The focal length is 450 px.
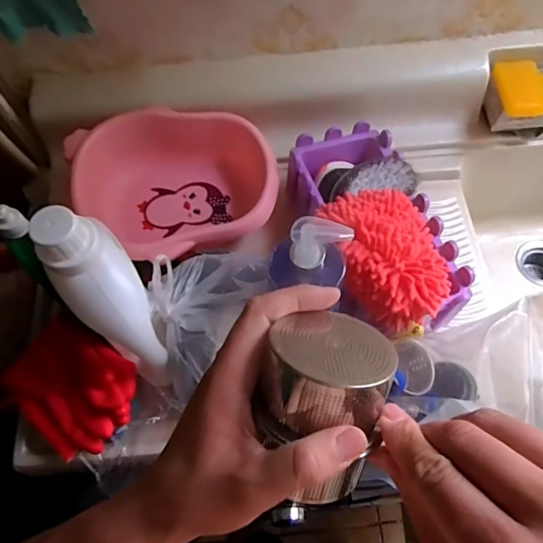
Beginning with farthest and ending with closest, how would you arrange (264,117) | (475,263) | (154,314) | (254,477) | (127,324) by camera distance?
(264,117), (475,263), (154,314), (127,324), (254,477)

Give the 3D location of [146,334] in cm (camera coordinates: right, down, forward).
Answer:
(-14.0, 7.4, 51.4)

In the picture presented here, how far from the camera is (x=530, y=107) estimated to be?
0.72 meters

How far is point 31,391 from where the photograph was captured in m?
0.57

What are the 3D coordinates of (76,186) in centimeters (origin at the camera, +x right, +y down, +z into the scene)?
(-28.5, -12.0, 70.4)

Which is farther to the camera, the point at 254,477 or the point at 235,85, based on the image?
the point at 235,85

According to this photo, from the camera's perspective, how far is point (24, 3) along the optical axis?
62.3 centimetres

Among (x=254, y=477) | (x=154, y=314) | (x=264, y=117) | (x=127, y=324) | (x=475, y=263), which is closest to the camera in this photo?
(x=254, y=477)

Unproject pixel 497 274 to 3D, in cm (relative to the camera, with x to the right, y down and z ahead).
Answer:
(46.8, 1.0, 92.2)

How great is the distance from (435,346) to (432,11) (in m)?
0.52

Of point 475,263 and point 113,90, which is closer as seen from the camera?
point 475,263

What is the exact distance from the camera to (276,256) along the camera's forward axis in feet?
1.67

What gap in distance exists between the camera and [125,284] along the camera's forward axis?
49.5cm

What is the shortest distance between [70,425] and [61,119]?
1.690ft

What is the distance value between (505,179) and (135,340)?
2.784ft

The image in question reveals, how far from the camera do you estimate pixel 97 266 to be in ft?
1.56

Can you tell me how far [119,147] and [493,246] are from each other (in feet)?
2.42

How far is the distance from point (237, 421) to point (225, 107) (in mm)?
652

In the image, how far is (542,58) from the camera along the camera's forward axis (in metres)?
0.77

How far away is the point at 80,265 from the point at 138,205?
32.2 cm

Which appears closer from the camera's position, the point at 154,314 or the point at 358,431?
the point at 358,431

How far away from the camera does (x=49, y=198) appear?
80.2 cm

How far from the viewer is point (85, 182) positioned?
71.4 cm
